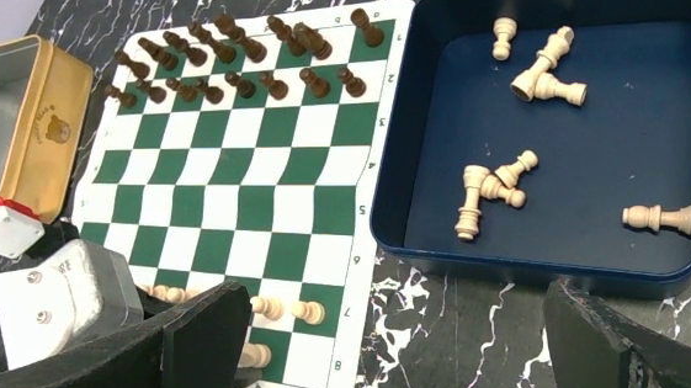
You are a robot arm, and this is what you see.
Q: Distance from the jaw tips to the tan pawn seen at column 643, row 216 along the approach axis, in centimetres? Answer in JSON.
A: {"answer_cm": 11.9}
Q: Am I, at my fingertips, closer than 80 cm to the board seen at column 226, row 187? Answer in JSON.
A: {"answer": true}
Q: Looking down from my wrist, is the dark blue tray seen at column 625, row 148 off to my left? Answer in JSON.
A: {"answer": false}
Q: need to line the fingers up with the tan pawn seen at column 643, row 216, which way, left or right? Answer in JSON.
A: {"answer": "right"}
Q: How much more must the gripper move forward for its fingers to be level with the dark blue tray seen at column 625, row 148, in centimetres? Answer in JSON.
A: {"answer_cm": 17.1}
